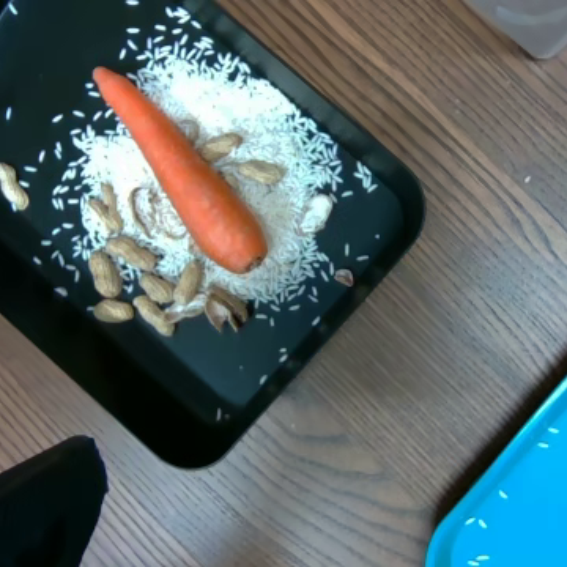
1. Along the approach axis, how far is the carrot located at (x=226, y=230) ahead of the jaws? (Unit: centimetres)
15.3 centimetres.
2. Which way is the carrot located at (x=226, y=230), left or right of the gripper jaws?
Left.
